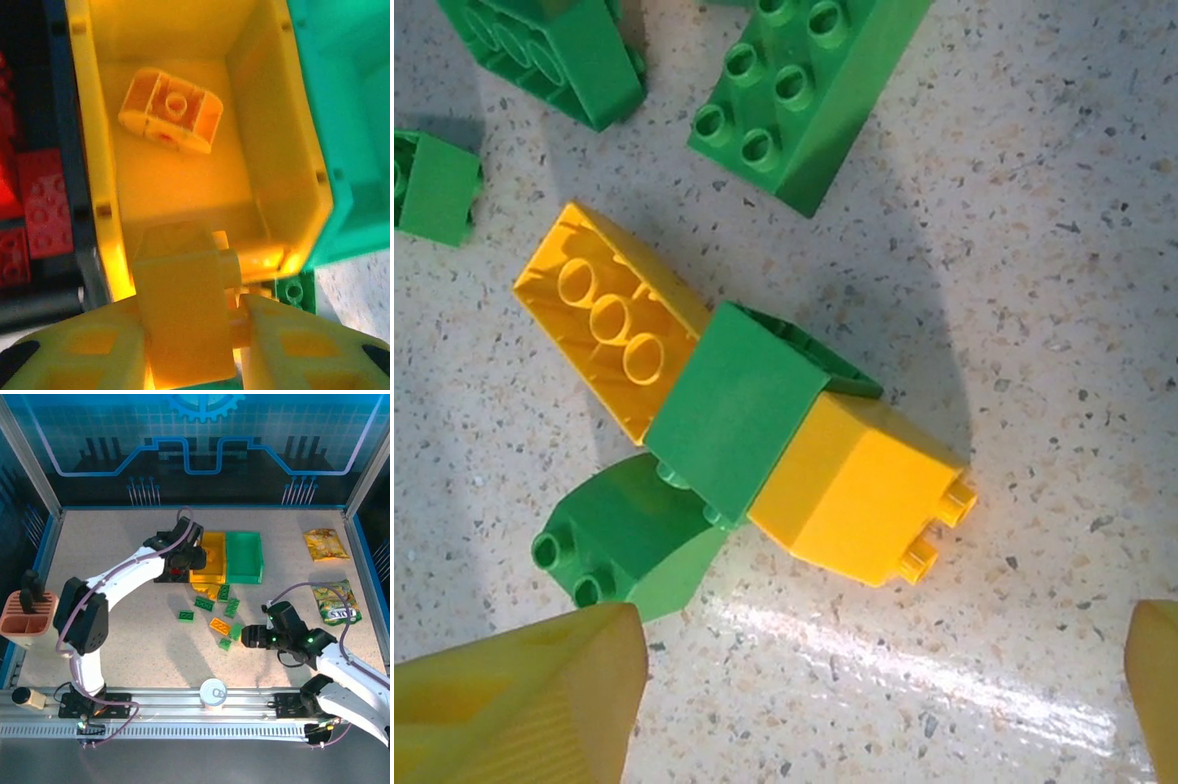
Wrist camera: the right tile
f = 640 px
Is the yellow block at <848, 492> left or right of the gripper, and by how much? -> Left by 0.7 cm.
fingertips to the yellow block at <848, 492>, forward component along the gripper's axis only? -> 3.8 cm.
